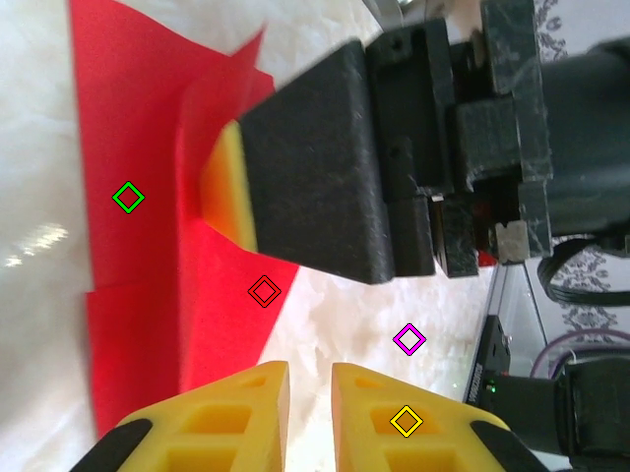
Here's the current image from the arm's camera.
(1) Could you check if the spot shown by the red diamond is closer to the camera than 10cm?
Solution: no
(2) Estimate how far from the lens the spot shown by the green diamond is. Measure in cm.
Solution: 13.0cm
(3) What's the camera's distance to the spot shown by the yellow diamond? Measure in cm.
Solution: 7.3cm
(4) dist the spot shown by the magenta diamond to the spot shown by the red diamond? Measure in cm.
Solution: 14.7cm
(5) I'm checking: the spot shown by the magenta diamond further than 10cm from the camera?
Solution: yes
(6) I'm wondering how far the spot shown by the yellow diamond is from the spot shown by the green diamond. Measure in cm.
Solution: 10.9cm
